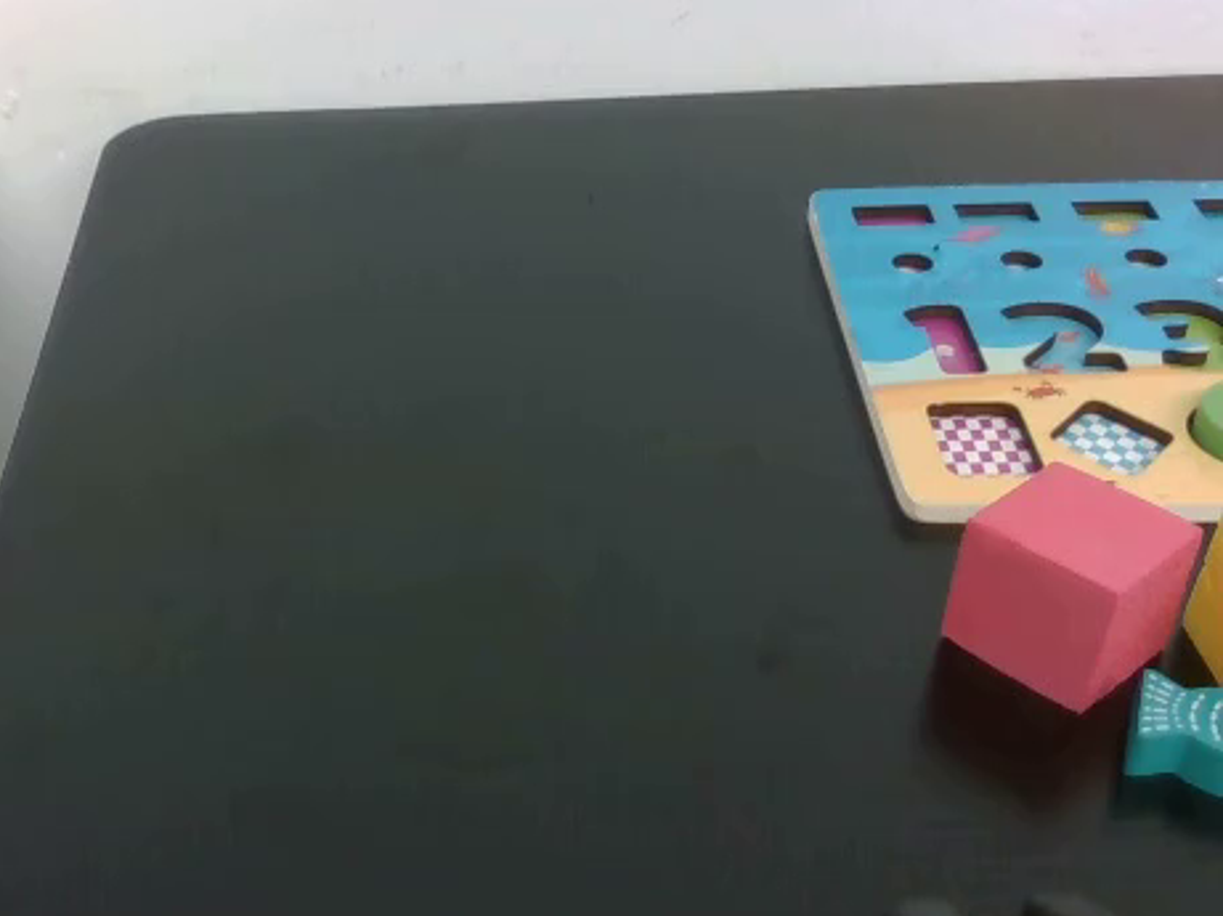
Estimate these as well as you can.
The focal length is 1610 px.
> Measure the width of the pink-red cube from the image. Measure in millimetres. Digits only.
53
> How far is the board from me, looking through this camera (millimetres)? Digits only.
488
